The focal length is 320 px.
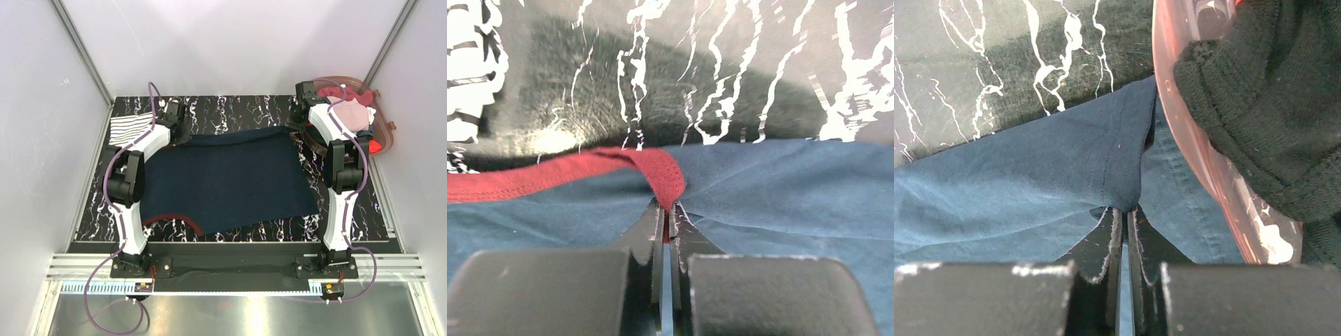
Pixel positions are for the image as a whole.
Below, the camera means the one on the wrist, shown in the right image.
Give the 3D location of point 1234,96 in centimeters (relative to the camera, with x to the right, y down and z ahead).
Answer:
(2.6, -1.6, 6.9)

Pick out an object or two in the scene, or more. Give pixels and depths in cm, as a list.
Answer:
- pinkish translucent basket (1166, 58): 8.0 cm
- black knit garment (1272, 105): 7.3 cm

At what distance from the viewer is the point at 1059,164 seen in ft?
0.61

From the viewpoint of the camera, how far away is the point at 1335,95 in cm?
8.0

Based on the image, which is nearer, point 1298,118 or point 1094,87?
point 1298,118

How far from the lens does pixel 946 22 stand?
222 millimetres

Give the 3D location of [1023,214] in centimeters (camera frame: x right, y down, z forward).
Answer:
(-6.3, 3.1, 21.9)

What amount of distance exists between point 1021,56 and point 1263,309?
0.725 feet

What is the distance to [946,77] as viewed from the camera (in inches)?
9.39

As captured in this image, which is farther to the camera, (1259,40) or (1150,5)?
(1150,5)

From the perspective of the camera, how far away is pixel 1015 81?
8.83 inches

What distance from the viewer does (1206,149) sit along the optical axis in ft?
0.29

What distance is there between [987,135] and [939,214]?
0.230ft

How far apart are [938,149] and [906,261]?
0.420ft

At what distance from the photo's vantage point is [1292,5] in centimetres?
9.6

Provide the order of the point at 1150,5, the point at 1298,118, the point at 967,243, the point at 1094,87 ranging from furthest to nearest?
the point at 967,243
the point at 1094,87
the point at 1150,5
the point at 1298,118

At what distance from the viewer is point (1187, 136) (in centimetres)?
8.7
